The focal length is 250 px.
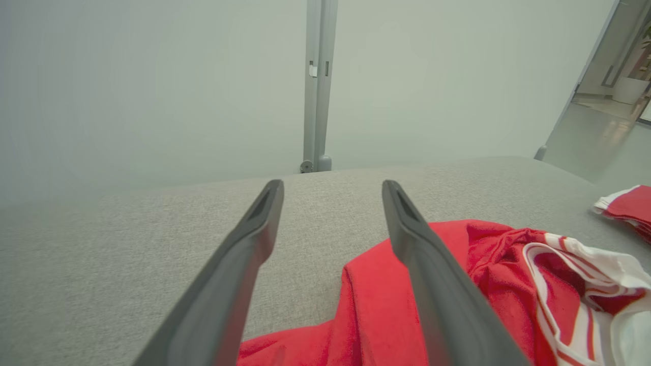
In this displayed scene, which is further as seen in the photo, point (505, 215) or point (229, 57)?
point (229, 57)

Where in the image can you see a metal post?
(317,86)

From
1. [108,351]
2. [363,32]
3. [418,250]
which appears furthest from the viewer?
[363,32]

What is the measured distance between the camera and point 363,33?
59.1 cm

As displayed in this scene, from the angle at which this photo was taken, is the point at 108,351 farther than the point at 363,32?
No

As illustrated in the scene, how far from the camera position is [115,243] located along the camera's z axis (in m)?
0.240

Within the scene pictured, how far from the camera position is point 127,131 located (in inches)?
20.84

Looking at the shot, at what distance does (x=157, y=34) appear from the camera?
0.464 meters

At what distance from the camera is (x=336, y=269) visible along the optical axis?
0.756 feet

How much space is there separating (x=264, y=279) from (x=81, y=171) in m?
0.601

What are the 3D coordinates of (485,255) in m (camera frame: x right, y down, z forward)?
(0.136, 0.068, 0.207)

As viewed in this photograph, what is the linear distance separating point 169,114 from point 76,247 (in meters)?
0.383

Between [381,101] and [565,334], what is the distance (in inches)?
24.49

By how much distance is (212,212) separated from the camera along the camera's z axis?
29.3 cm

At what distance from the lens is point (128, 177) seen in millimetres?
576

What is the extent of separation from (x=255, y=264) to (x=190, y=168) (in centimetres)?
62.2

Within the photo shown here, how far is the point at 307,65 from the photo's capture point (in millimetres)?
578

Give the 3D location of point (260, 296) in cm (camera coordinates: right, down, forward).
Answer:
(-5.3, 9.9, 20.2)
